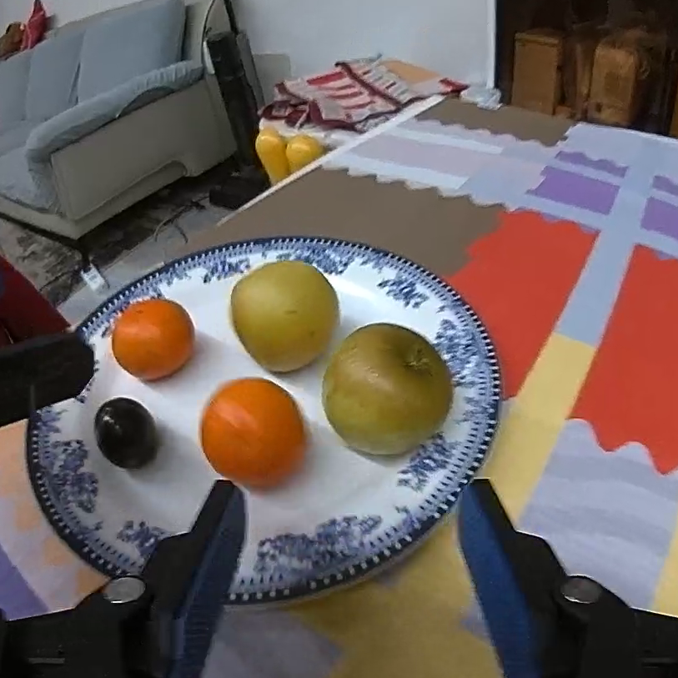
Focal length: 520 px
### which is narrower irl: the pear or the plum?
the plum

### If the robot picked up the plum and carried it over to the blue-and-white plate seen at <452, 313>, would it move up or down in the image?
up

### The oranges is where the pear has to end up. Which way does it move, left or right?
left

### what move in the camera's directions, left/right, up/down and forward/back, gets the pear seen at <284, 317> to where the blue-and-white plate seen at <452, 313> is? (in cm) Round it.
8cm right, 0cm up, 4cm forward

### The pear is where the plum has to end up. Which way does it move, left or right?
right

